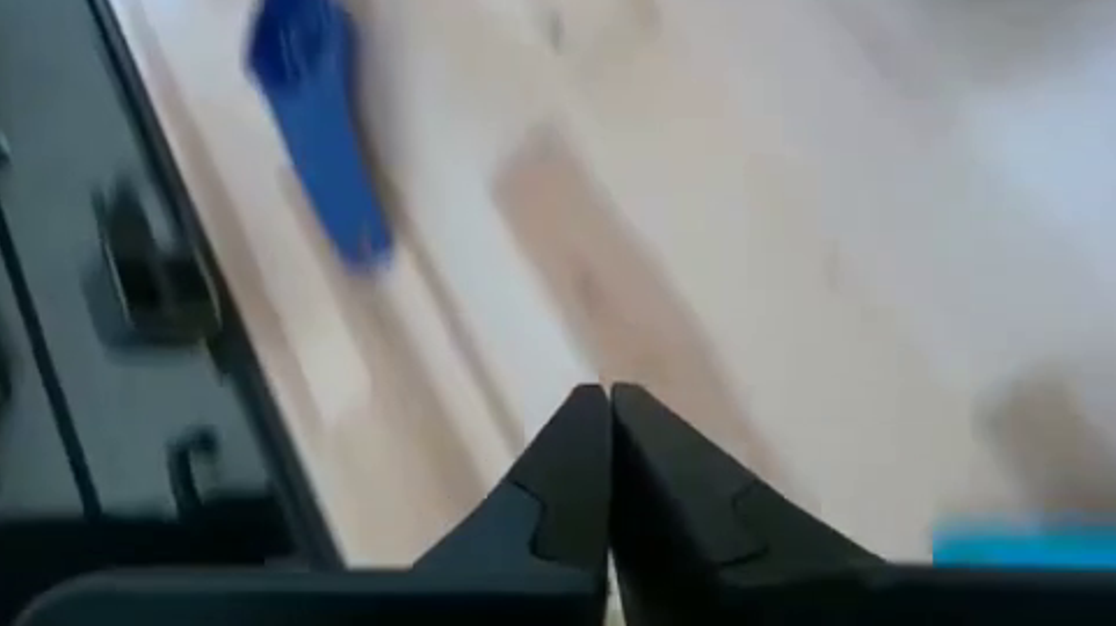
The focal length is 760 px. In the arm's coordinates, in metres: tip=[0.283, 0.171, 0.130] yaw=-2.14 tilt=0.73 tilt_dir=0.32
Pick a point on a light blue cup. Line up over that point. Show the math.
Light blue cup: at (1093, 548)
Spot straight below the gripper: (834, 383)
Offset right in the picture ~ 0.060 m
Offset up in the picture ~ -0.038 m
Picture right, in the arm's axes = (cos(yaw), sin(yaw)) = (cos(-2.14), sin(-2.14)) = (-0.539, -0.842)
Picture up, in the arm's axes = (-sin(yaw), cos(yaw)) = (0.842, -0.539)
Move = offset right * picture right + offset up * picture up = 0.060 * (-0.539, -0.842) + (-0.038) * (0.842, -0.539) = (-0.064, -0.030) m
Target = tip + move = (0.283, 0.171) + (-0.064, -0.030) = (0.219, 0.141) m
Length of the move = sqrt((-0.064)**2 + (-0.030)**2) = 0.071 m
Already lined up (within 0.02 m)? 0.071 >= 0.02, so no
